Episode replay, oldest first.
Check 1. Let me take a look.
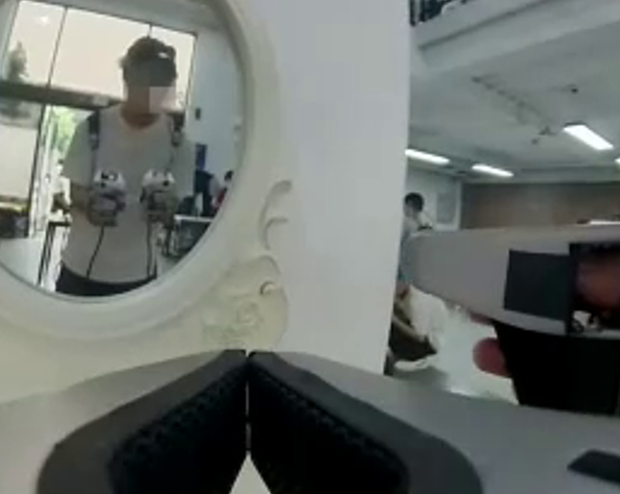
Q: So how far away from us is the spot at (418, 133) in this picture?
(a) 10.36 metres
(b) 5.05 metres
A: b
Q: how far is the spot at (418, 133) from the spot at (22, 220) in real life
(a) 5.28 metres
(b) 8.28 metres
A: a
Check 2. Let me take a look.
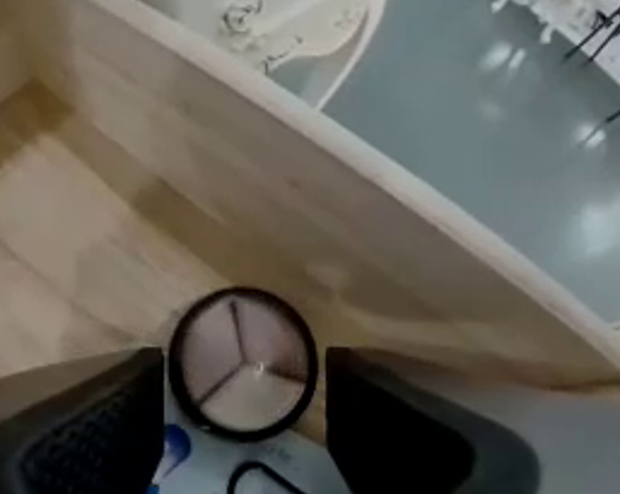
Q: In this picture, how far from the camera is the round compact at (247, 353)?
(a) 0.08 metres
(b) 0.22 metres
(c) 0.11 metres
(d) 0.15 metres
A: c
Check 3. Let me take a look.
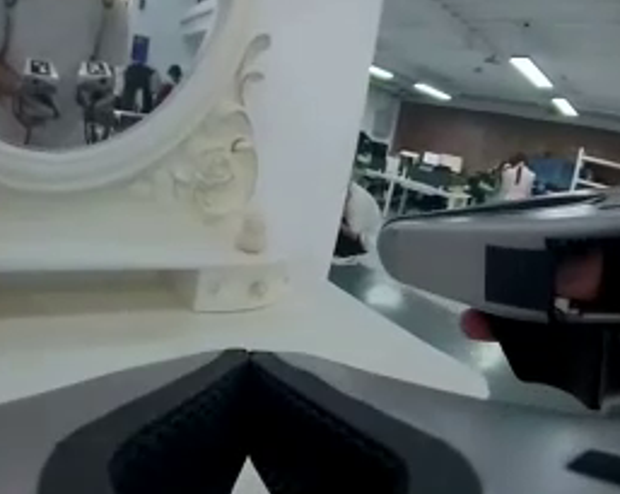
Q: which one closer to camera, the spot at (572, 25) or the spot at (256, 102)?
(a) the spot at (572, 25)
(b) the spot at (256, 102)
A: b
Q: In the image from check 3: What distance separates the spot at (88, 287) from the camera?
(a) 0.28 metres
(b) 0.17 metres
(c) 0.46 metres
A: c
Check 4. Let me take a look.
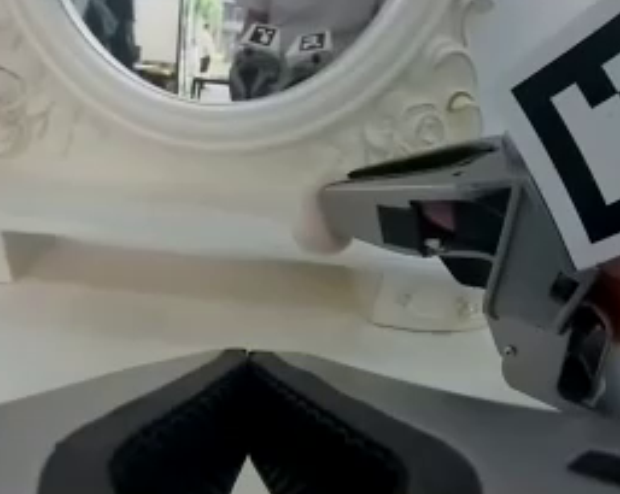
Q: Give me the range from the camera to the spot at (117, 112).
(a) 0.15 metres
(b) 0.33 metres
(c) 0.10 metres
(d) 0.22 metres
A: b
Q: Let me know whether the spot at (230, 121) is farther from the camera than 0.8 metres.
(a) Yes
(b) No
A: b
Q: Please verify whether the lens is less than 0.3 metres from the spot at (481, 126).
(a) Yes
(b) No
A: b
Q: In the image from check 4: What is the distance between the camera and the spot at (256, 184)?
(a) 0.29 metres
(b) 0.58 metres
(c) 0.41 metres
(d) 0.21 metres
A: c
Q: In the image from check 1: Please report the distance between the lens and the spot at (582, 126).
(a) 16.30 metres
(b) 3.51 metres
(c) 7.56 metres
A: b
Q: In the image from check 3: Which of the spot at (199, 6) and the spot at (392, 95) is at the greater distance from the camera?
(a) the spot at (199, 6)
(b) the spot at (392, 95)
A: b
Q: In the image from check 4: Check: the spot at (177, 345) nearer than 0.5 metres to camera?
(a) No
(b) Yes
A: b
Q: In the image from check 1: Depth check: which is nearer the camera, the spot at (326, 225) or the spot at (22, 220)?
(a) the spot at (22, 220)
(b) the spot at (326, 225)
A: a
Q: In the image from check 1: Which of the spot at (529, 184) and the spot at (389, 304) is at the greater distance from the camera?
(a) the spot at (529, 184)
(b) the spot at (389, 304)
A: a
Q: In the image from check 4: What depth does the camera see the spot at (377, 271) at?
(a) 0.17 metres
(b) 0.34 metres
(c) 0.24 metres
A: b
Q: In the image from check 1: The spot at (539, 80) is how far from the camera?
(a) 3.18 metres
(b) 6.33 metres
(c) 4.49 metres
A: a
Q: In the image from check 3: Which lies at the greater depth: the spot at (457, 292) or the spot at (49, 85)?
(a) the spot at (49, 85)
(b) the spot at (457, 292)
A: a
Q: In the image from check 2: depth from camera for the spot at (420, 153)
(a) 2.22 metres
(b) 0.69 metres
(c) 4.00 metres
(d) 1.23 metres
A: d
